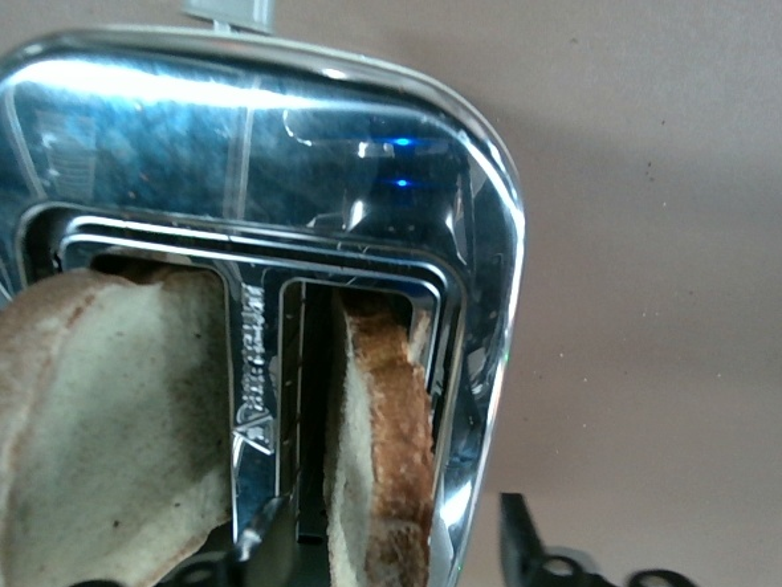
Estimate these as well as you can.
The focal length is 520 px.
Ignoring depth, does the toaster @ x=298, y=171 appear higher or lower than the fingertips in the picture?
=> Higher
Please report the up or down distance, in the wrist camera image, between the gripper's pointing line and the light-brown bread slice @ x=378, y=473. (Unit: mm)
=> Up by 32 millimetres
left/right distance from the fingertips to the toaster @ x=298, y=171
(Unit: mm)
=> Left by 21 millimetres
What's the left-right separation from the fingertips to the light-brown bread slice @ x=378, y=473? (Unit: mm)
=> Left by 1 millimetre
